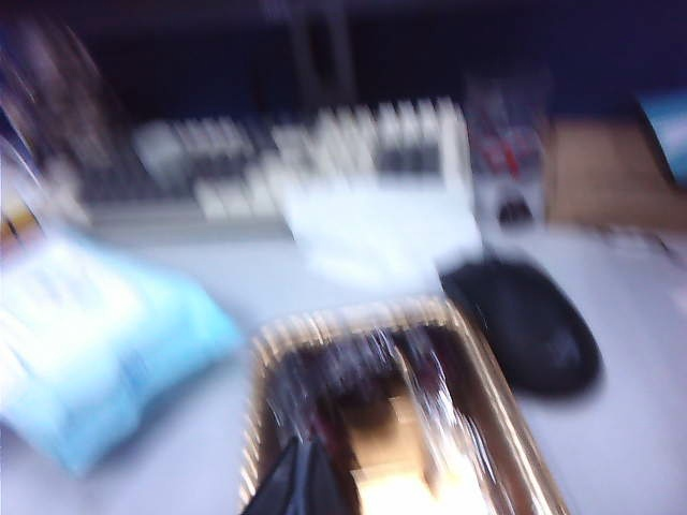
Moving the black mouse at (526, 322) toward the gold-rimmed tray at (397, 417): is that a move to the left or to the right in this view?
left
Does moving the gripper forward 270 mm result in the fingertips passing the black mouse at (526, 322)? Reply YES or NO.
YES.
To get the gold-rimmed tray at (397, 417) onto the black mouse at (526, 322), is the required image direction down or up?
up
